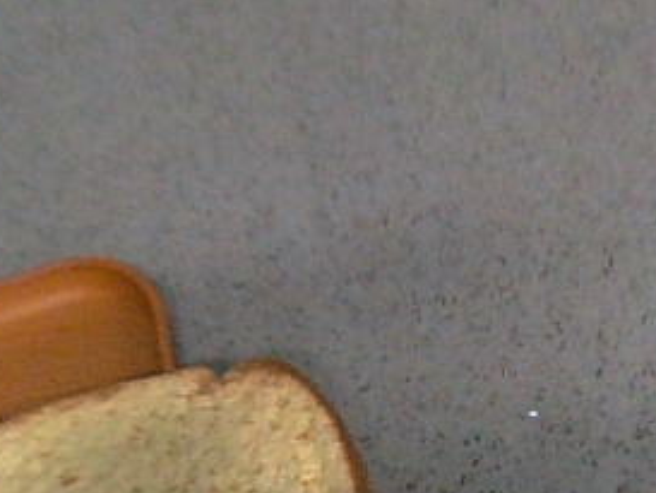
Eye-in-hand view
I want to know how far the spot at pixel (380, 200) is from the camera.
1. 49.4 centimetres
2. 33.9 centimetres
2. 33.9 centimetres
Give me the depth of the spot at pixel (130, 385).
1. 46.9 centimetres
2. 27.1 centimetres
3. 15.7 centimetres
2. 27.1 centimetres
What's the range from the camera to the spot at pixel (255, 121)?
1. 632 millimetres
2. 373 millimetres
2. 373 millimetres
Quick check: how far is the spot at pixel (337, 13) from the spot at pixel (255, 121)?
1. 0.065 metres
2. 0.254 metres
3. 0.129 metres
1. 0.065 metres
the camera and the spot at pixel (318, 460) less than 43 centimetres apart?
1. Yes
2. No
1. Yes
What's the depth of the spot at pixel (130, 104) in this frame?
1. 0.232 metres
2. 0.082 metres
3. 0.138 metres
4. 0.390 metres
4. 0.390 metres
